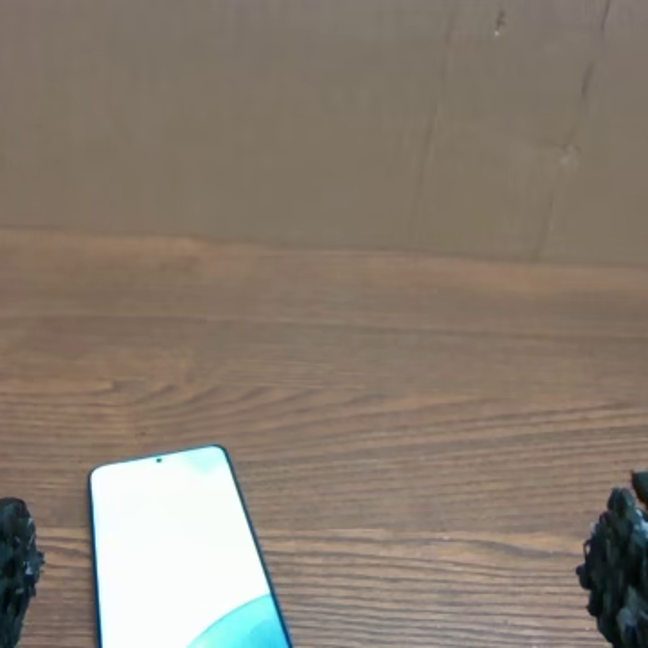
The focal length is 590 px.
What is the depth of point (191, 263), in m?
0.565
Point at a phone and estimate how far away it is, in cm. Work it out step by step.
Location: (180, 567)
Endpoints: (94, 555), (257, 546)
Span in the image = √((257 − 94)² + (555 − 546)²) = 163 px
True span ≈ 7.5 cm
Distance = focal length × true span ÷ span in the image = 590 × 7.5 ÷ 163 = 27.1 cm
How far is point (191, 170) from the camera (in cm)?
58.0
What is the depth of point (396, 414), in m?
0.392
